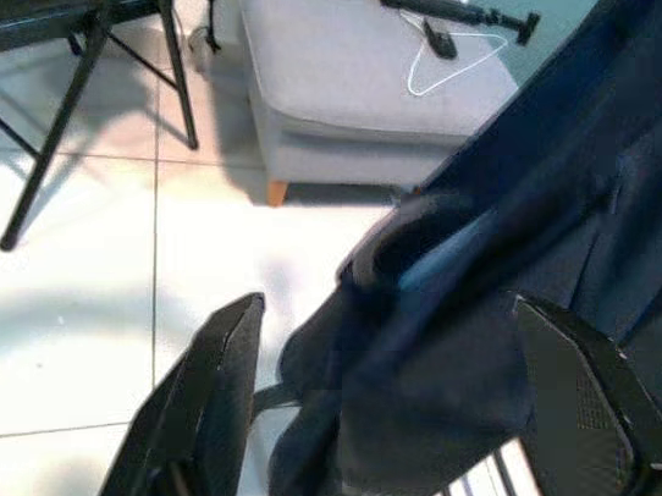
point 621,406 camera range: 7 cm
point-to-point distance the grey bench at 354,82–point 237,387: 75 cm
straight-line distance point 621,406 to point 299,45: 80 cm
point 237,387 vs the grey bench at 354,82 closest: point 237,387
